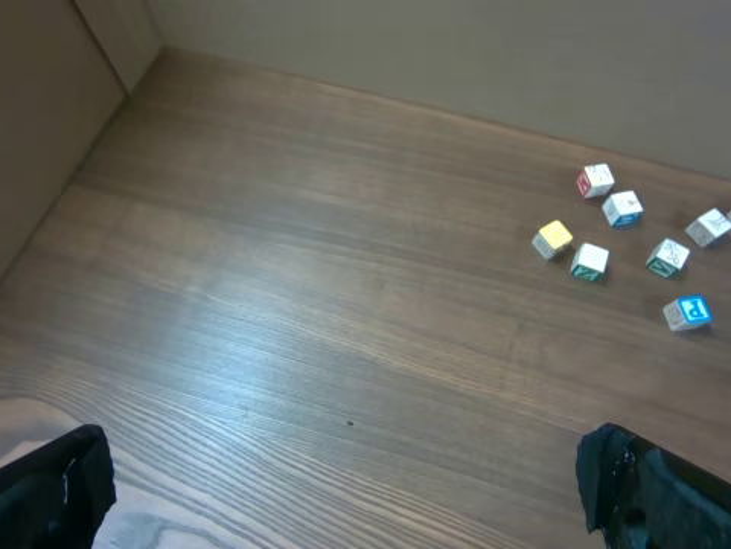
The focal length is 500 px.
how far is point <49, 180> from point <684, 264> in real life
83.3 cm
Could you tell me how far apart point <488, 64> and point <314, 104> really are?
25.7 cm
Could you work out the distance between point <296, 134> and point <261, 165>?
7.1 cm
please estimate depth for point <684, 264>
60.9 cm
